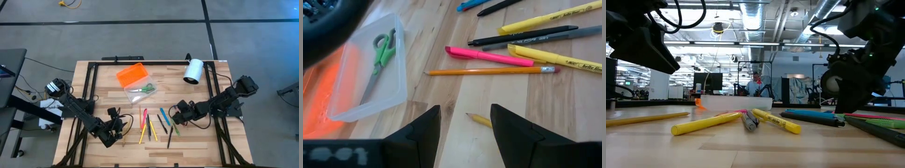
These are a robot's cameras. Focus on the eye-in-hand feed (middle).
the short yellow pencil located at <479, 120> left/right from fingers = 0.9 in to the right.
forward gripper travel left to the short yellow pencil located at <479, 120> = 2.5 in.
wrist-cam vertical offset from the gripper's centerline to the short yellow pencil located at <479, 120> = 1.9 in down.
